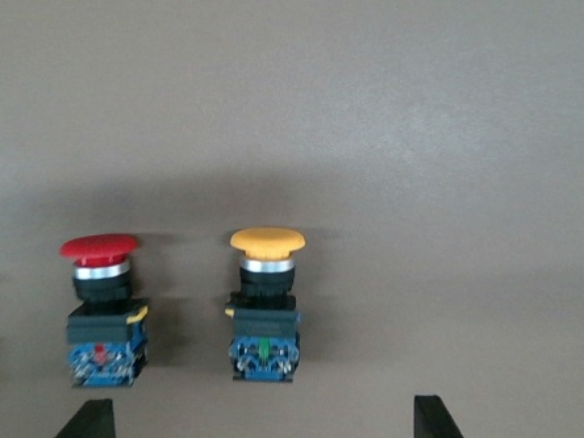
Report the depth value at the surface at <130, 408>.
11.8 inches

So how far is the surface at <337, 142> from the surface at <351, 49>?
2.0 inches

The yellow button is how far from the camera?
10.5 inches

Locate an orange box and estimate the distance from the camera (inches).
I don't see the orange box anywhere in the frame.

